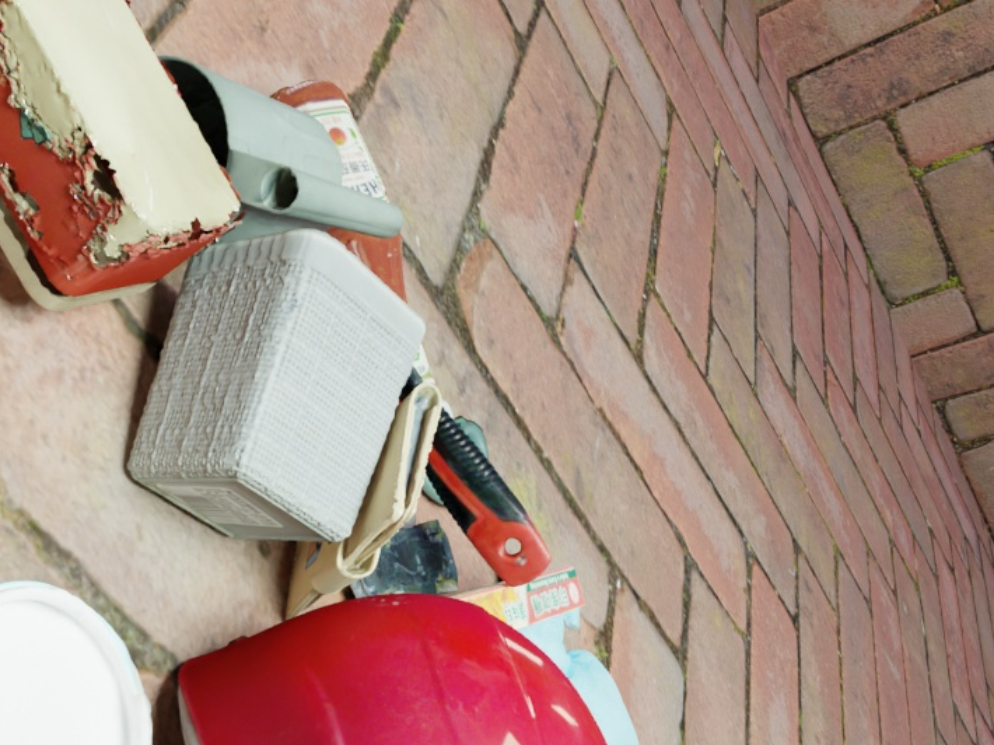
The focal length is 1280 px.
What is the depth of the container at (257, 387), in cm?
58.2
